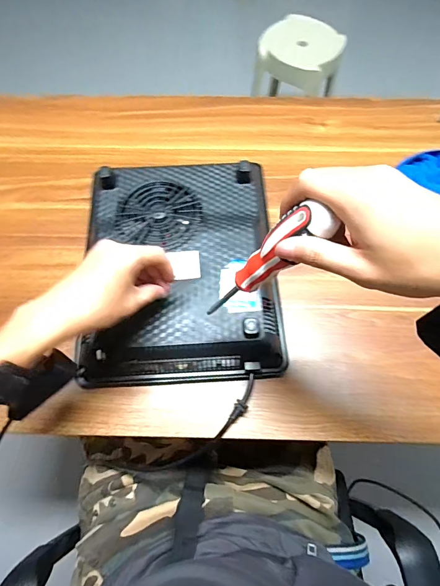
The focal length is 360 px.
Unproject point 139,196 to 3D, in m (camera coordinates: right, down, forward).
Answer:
(-0.116, -0.141, 0.525)

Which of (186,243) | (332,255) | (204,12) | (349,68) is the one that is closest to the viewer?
(332,255)

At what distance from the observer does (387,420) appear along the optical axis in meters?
0.445

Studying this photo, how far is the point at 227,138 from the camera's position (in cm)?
65.2

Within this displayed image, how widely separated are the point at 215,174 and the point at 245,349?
27.7cm

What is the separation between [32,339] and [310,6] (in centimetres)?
246.3

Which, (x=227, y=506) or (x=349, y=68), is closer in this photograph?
(x=227, y=506)

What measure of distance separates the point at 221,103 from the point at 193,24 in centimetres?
209.9

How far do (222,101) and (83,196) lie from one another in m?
0.316

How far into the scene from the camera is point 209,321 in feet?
1.471

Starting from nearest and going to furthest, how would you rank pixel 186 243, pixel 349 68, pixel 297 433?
pixel 297 433 < pixel 186 243 < pixel 349 68

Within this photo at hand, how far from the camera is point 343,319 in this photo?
0.495 m

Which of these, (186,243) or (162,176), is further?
(162,176)

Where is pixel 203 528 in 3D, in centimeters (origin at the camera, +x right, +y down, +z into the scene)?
(-2.3, 32.7, 50.2)

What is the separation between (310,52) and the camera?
1.213 meters

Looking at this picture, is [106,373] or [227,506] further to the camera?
[227,506]

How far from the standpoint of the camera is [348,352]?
484 millimetres

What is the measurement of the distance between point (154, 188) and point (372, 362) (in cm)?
38.9

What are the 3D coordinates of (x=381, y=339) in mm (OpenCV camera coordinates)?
(215, 61, 482)

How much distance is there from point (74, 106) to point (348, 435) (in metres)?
0.697

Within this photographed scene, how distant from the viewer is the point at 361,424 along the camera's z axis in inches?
17.64

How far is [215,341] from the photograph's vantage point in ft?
1.429

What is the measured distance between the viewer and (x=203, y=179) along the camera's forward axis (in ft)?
1.797
